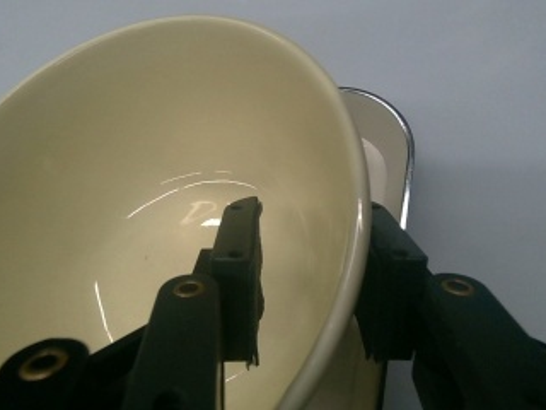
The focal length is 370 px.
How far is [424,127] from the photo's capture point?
14.6 centimetres

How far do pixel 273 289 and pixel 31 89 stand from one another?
0.10 meters

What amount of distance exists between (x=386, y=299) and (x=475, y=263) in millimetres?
66

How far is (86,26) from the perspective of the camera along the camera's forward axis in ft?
0.81

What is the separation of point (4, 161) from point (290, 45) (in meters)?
0.09

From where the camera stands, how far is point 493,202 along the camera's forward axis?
4.97 inches

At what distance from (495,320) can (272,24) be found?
0.602ft

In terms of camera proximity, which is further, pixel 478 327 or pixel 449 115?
pixel 449 115

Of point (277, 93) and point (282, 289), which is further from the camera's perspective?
point (282, 289)

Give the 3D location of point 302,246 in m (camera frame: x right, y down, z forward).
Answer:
(0.010, 0.014, 0.124)

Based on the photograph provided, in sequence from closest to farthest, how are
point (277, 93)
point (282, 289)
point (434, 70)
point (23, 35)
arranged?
point (277, 93)
point (282, 289)
point (434, 70)
point (23, 35)

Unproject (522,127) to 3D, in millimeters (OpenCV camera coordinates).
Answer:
(91, -28, 135)

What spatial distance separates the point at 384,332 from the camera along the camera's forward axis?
0.237ft

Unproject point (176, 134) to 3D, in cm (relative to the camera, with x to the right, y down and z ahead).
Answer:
(-3.5, -2.6, 13.4)

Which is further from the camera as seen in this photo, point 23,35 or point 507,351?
point 23,35

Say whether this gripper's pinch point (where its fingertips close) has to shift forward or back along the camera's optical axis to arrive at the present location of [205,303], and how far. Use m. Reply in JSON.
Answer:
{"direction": "back", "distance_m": 0.049}

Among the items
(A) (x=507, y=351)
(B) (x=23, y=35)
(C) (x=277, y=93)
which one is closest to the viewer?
(A) (x=507, y=351)

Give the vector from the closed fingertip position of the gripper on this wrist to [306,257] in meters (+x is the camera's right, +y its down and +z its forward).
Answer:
(0.003, 0.011, 0.010)

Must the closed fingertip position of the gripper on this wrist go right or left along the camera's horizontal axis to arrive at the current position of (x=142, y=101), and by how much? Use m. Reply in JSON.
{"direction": "left", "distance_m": 0.052}

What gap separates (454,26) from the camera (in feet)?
0.54

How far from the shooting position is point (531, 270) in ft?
0.38

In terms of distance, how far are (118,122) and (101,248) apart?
0.04 meters

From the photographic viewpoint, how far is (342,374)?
10.3 cm

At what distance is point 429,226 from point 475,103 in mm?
55

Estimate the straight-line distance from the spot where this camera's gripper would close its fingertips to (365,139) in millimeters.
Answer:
54

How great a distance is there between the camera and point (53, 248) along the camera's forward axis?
0.427ft

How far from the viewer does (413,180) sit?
13.8 centimetres
